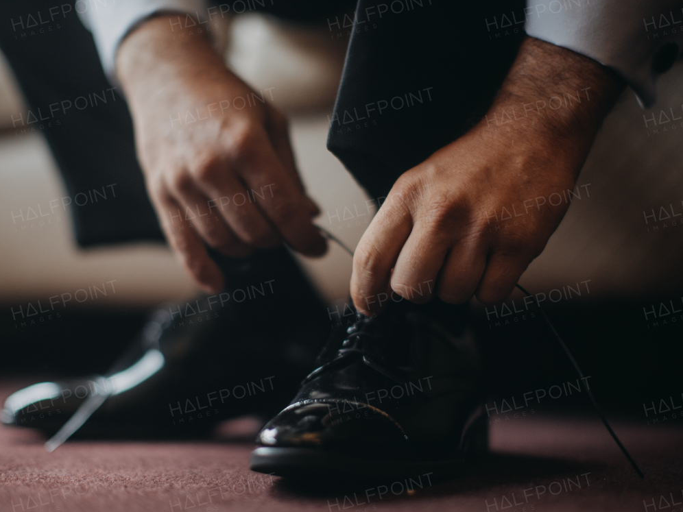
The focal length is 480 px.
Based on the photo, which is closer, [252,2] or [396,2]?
[396,2]

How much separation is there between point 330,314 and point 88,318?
52 cm

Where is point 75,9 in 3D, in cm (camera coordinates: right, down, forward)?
(-34, -31, 60)

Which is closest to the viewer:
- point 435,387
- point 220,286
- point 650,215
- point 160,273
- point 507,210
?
point 507,210

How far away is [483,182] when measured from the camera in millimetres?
307

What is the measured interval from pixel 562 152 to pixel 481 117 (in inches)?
2.3

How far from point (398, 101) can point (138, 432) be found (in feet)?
1.31

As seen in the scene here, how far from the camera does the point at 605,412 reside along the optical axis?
0.58 meters

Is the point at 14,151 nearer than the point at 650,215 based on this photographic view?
No

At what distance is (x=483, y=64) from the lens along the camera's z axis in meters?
0.36

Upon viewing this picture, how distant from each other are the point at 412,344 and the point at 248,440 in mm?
217

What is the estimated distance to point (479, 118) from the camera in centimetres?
34

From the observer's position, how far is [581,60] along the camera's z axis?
352mm

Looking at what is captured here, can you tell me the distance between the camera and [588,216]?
1.96ft

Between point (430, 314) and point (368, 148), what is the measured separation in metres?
0.14

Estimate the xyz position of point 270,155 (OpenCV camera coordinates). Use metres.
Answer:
(-0.05, -0.08, 0.37)

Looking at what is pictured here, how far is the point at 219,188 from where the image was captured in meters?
0.37

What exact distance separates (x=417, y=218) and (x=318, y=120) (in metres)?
0.43

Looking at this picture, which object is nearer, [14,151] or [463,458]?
[463,458]

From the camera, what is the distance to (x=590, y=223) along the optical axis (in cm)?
60

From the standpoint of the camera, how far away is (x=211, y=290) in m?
0.44

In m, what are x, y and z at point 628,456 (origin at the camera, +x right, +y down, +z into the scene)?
(0.19, 0.13, 0.32)

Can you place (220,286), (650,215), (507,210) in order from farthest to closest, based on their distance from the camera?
(650,215), (220,286), (507,210)
